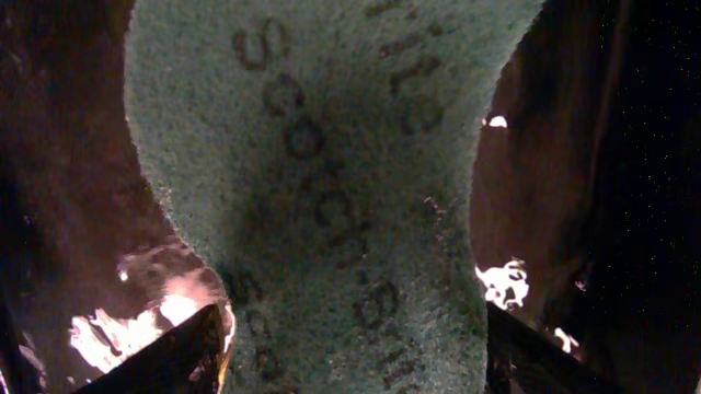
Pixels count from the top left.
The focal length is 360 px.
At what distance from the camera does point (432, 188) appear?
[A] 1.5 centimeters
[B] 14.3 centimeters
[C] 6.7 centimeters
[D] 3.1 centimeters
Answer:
[C] 6.7 centimeters
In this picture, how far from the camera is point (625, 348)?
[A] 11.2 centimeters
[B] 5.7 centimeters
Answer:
[A] 11.2 centimeters
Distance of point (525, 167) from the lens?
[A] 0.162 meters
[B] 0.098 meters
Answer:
[B] 0.098 meters
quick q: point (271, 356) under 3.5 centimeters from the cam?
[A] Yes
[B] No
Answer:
[B] No
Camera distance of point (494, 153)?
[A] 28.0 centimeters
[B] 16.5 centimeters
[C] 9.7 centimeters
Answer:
[C] 9.7 centimeters
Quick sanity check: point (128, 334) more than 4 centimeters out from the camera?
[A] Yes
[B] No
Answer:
[A] Yes
